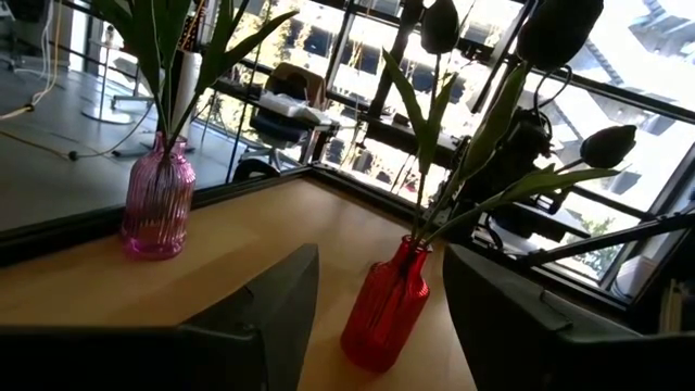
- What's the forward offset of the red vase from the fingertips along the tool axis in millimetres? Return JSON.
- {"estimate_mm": 170}
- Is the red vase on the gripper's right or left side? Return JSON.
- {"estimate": "right"}
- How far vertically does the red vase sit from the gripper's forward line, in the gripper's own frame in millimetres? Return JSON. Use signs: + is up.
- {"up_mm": -149}
